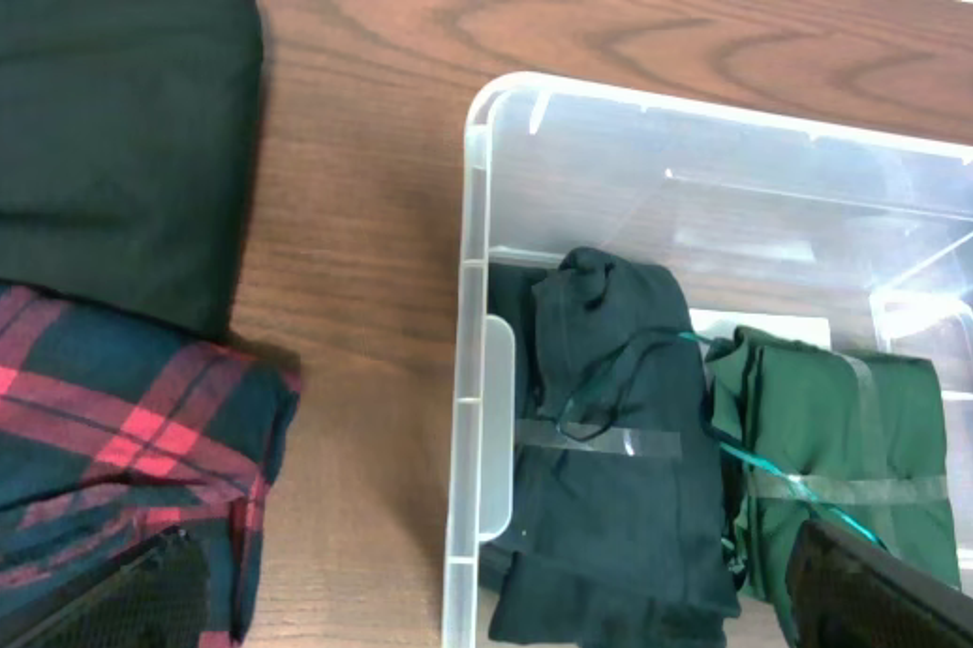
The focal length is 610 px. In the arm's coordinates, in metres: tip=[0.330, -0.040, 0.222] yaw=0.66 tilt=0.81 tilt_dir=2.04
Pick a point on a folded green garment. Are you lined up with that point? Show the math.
Folded green garment: pixel (838, 451)
Spot straight below the gripper: (392, 549)
Gap right in the image ~ 0.216 m
Gap up in the image ~ 0.049 m
Image right, in the arm's axes = (cos(yaw), sin(yaw)) = (cos(0.66), sin(0.66)) = (0.790, 0.613)
Image up, in the arm's axes = (-sin(yaw), cos(yaw)) = (-0.613, 0.790)
Move = gap right * image right + gap up * image up = 0.216 * (0.790, 0.613) + 0.049 * (-0.613, 0.790) = (0.141, 0.171) m
New position = tip + move = (0.330, -0.040) + (0.141, 0.171) = (0.471, 0.131) m
Distance to move = sqrt(0.141**2 + 0.171**2) = 0.222 m
Lined up (within 0.02 m)? 0.222 >= 0.02, so no
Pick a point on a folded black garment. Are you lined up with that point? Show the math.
Folded black garment: pixel (622, 451)
Spot straight below the gripper: (392, 549)
Gap right in the image ~ 0.107 m
Gap up in the image ~ 0.048 m
Image right, in the arm's axes = (cos(yaw), sin(yaw)) = (cos(0.66), sin(0.66)) = (0.790, 0.613)
Image up, in the arm's axes = (-sin(yaw), cos(yaw)) = (-0.613, 0.790)
Move = gap right * image right + gap up * image up = 0.107 * (0.790, 0.613) + 0.048 * (-0.613, 0.790) = (0.055, 0.104) m
New position = tip + move = (0.330, -0.040) + (0.055, 0.104) = (0.385, 0.064) m
Distance to move = sqrt(0.055**2 + 0.104**2) = 0.118 m
Lined up (within 0.02 m)? 0.118 >= 0.02, so no
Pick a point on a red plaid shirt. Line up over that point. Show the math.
Red plaid shirt: pixel (51, 451)
Spot straight below the gripper: (392, 549)
Gap right in the image ~ -0.146 m
Gap up in the image ~ 0.036 m
Image right, in the arm's axes = (cos(yaw), sin(yaw)) = (cos(0.66), sin(0.66)) = (0.790, 0.613)
Image up, in the arm's axes = (-sin(yaw), cos(yaw)) = (-0.613, 0.790)
Move = gap right * image right + gap up * image up = -0.146 * (0.790, 0.613) + 0.036 * (-0.613, 0.790) = (-0.137, -0.061) m
New position = tip + move = (0.330, -0.040) + (-0.137, -0.061) = (0.193, -0.101) m
Distance to move = sqrt((-0.137)**2 + (-0.061)**2) = 0.150 m
Lined up before the move (within 0.02 m)? 0.150 >= 0.02, so no
